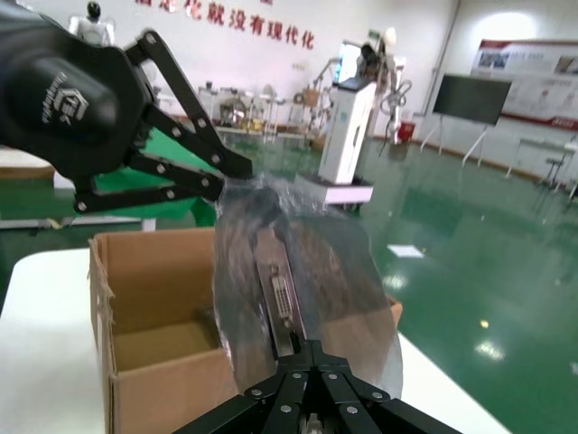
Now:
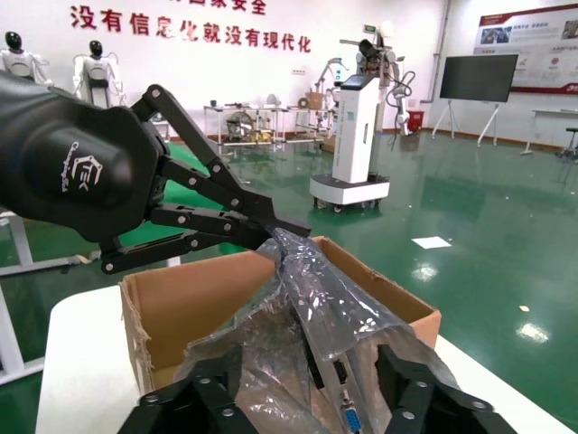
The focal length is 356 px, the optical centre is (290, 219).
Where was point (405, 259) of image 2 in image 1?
[378, 263]
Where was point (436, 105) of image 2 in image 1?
[428, 119]
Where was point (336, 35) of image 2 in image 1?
[340, 35]
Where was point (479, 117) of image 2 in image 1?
[467, 137]
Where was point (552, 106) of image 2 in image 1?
[536, 136]
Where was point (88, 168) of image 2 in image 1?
[73, 102]
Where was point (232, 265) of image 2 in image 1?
[206, 238]
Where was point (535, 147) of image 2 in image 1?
[515, 174]
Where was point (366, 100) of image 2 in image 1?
[360, 103]
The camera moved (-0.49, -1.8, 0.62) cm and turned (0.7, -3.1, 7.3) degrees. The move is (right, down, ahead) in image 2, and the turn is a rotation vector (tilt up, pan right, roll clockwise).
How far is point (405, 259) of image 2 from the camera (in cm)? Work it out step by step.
Same point in image 1: (378, 263)
Lens distortion: small
Corrected for the turn = (378, 263) rotated by (-0.7, 3.1, -7.3) degrees = (404, 255)
Parallax in y = 255 - 259 = -4 px, too small to triangulate
Depth ≈ 245.9 cm
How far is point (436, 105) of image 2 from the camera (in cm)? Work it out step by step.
Same point in image 1: (428, 119)
Lens distortion: small
Corrected for the turn = (428, 119) rotated by (-0.7, 3.1, -7.3) degrees = (436, 103)
Parallax in y = 103 - 105 = -2 px, too small to triangulate
Depth ≈ 688.1 cm
